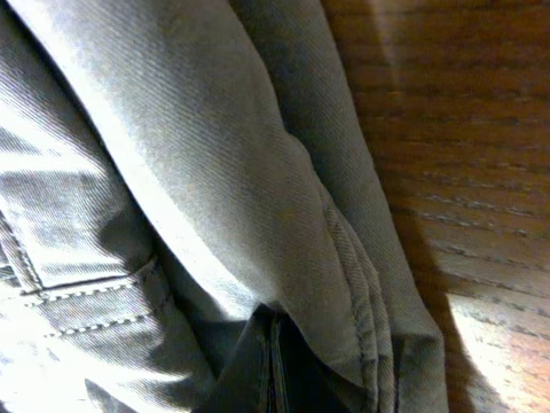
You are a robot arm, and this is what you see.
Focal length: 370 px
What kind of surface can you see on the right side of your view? It is a brown surface with a wood grain, partly lit by a bright reflection.
Along the viewing direction, how far away is the spot at pixel (138,172), in centimetres? Digits only. 8.4
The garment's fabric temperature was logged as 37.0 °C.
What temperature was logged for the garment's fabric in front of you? 37.0 °C
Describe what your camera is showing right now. A close view of rumpled grey twill fabric with stitched seams lies on a brown wood-grain surface, with a dark gripper tip touching it at the bottom.
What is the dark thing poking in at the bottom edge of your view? It looks like the tip of your own gripper.
